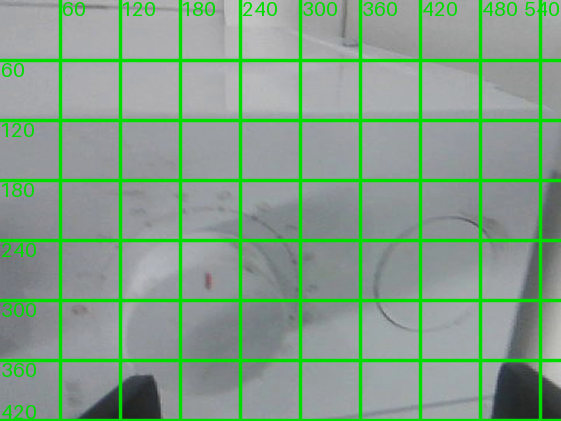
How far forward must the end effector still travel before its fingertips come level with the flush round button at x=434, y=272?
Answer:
43 millimeters
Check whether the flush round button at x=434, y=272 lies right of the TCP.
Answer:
Yes
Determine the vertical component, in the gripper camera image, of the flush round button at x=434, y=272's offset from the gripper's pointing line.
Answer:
Up: 13 millimeters
